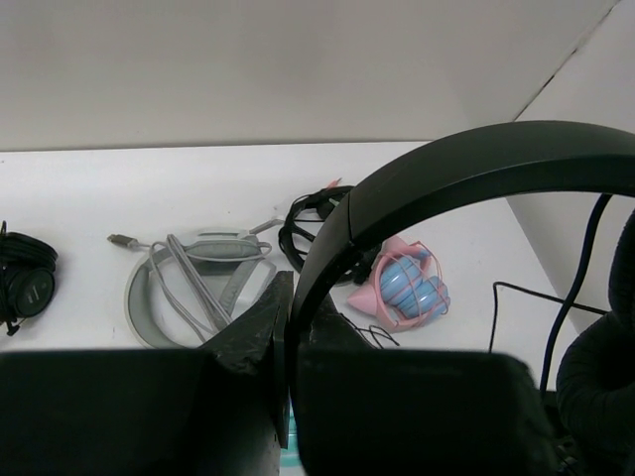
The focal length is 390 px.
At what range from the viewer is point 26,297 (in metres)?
0.478

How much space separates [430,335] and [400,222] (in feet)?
2.041

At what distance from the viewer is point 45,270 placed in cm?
50.2

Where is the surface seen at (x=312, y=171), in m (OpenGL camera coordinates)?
(-0.011, 0.136, -0.754)

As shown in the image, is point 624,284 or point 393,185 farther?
point 624,284

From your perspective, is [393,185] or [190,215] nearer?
[393,185]

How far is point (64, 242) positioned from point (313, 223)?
0.387 meters

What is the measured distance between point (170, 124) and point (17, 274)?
1.052ft

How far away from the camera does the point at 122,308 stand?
0.546 m

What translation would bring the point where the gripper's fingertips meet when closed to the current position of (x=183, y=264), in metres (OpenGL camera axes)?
(-0.175, -0.014, -0.374)

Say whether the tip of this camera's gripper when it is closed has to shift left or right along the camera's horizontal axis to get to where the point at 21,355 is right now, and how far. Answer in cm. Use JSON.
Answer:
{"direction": "left", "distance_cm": 2.1}

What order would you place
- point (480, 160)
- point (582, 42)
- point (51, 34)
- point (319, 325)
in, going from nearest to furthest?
1. point (480, 160)
2. point (319, 325)
3. point (51, 34)
4. point (582, 42)

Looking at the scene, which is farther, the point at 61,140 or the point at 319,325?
the point at 61,140

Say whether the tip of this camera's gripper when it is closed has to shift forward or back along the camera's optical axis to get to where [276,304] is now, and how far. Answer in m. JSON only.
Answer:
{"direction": "back", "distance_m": 0.040}

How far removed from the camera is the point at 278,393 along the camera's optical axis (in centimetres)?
8.4

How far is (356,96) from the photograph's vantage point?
2.305ft

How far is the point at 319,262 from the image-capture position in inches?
3.66

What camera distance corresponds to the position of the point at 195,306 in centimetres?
57.3

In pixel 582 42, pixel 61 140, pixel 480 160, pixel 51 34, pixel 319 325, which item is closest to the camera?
pixel 480 160

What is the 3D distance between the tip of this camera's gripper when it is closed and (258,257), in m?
0.396

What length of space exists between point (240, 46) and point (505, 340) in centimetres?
64.9

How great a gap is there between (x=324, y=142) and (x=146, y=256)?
0.427m

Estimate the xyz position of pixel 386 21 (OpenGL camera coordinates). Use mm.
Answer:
(102, 327, -575)

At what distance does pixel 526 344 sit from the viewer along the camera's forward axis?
27.35 inches

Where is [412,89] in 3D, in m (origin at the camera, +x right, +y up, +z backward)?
(0.175, 0.281, -0.719)

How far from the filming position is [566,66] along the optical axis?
746 mm
